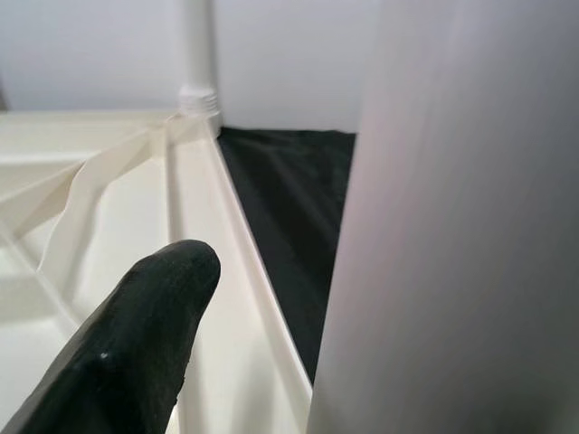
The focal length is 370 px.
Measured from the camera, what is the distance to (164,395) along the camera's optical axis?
0.212 feet

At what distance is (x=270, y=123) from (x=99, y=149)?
0.193 m

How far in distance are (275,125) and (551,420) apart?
416 mm

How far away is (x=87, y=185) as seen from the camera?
1.025 feet

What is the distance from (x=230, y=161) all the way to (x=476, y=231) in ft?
1.132

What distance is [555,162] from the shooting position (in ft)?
0.171

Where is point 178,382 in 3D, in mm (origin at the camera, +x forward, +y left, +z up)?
(70, 21, -32)

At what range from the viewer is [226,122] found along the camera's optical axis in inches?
17.82

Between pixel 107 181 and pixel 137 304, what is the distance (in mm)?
294

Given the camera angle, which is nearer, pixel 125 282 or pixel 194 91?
pixel 125 282

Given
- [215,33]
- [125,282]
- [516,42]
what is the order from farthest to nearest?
[215,33], [125,282], [516,42]

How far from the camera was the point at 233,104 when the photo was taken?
44.4cm

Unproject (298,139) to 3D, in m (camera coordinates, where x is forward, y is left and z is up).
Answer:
(0.444, -0.011, 0.088)

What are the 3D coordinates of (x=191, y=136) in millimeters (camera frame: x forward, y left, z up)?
(430, 113, 89)

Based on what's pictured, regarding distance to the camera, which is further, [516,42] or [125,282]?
[125,282]

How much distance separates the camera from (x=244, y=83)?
435 mm

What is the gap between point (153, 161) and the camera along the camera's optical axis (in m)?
0.367

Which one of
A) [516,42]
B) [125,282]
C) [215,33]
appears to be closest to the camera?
[516,42]

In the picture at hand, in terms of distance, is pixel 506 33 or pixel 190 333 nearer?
pixel 506 33

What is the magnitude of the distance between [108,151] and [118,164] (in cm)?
2.6

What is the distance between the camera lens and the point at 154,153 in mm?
378

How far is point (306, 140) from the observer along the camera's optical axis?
1.451 ft
